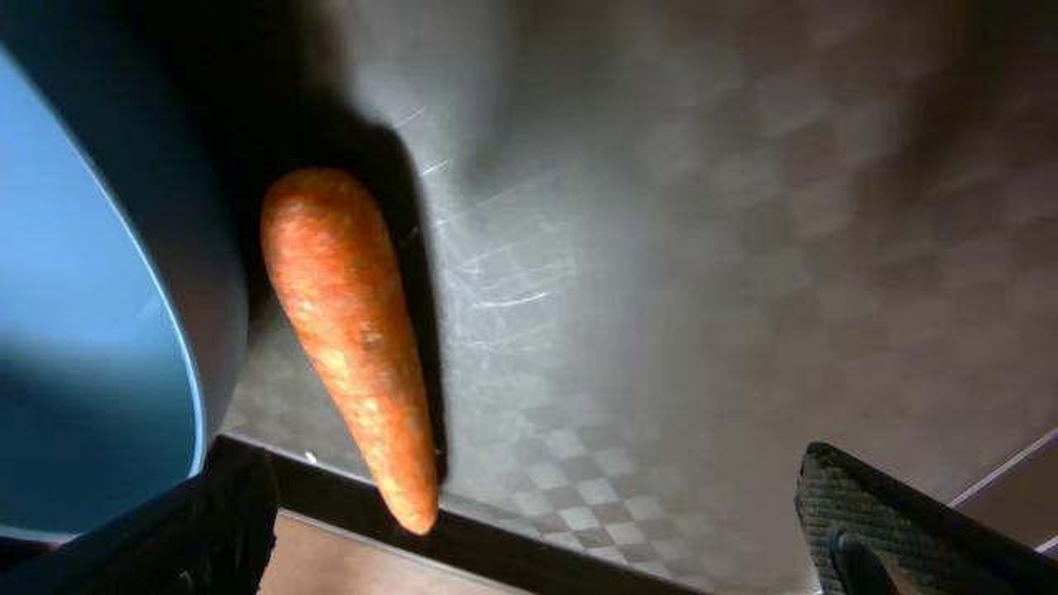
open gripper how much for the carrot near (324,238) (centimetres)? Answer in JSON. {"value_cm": 2.5}
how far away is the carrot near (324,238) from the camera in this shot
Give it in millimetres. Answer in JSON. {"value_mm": 114}
